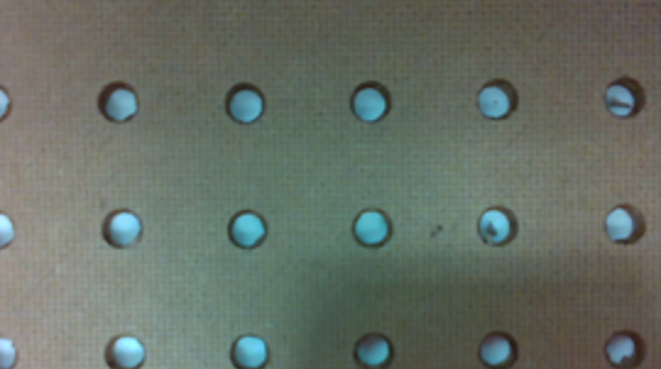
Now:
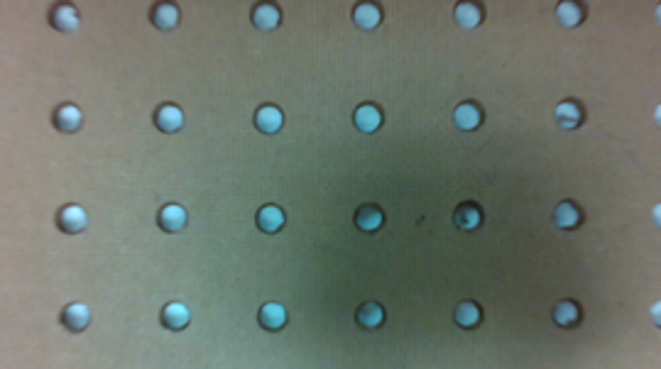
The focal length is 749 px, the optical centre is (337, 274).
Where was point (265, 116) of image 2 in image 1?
[241, 100]
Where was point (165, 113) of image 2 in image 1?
[114, 97]
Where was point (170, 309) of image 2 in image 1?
[119, 344]
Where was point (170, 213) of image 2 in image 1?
[119, 223]
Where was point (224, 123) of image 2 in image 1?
[188, 109]
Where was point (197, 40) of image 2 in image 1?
[154, 5]
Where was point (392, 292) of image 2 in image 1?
[402, 322]
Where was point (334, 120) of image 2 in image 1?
[327, 106]
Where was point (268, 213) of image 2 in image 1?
[244, 223]
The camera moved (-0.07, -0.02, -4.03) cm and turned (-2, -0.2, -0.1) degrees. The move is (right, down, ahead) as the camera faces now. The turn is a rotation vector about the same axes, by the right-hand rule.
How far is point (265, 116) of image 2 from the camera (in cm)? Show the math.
In image 1: (241, 100)
Lens distortion: small
Corrected for the turn = (241, 100) rotated by (2, 0.2, 0.1) degrees = (243, 72)
Shift in y = 72 - 116 = -44 px
Pixels from centre = 72 - 274 = -202 px
Depth = (focal length * move down - pixels from centre * move ahead) / shift = (749 * (-0.02) - (-202) * (-4.03)) / (-44) = (-14.98 - 814.06) / (-44) = -829.04 / (-44) = 18.8 cm
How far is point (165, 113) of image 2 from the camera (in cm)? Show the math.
In image 1: (114, 97)
Lens distortion: small
Corrected for the turn = (114, 97) rotated by (2, 0.2, 0.1) degrees = (115, 69)
Shift in x = 115 - 165 = -50 px
Pixels from centre = 115 - 337 = -222 px
Depth = (focal length * move right - pixels from centre * move ahead) / shift = (749 * (-0.07) - (-222) * (-4.03)) / (-50) = (-52.43 - 894.66) / (-50) = -947.09 / (-50) = 18.9 cm
